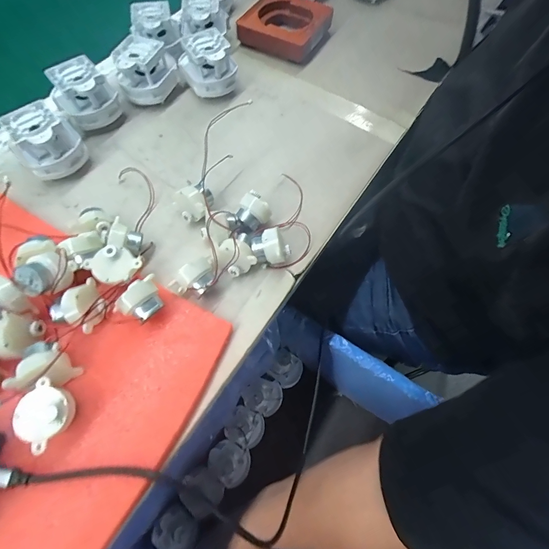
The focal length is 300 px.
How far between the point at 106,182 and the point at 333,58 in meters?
0.346

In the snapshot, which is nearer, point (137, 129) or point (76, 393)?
point (76, 393)

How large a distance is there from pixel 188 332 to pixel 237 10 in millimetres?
468

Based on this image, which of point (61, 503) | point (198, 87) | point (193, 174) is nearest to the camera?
point (61, 503)

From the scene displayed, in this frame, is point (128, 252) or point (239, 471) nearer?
point (128, 252)

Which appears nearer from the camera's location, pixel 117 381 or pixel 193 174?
pixel 117 381

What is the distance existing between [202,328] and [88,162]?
0.223 metres

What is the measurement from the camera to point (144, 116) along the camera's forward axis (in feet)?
1.151

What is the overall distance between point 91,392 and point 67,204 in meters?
0.188

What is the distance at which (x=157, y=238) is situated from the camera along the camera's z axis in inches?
11.52

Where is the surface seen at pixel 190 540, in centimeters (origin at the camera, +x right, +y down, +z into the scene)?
(-12.6, 40.1, 45.9)

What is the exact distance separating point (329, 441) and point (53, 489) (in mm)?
437

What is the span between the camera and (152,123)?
34.8 cm

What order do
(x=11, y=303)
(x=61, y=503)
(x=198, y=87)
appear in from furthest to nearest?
(x=198, y=87), (x=11, y=303), (x=61, y=503)

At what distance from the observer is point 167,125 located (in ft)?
1.152

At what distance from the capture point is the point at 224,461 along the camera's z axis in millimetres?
491

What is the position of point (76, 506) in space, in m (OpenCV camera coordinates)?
(-0.126, 0.148, 0.194)

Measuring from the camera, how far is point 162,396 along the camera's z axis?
0.224 meters

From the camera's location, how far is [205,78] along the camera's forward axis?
0.348 metres

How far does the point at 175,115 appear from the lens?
0.357 metres

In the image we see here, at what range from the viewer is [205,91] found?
1.159 ft

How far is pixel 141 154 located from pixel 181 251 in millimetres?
128

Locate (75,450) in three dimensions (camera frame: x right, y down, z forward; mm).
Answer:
(-136, 120, 208)
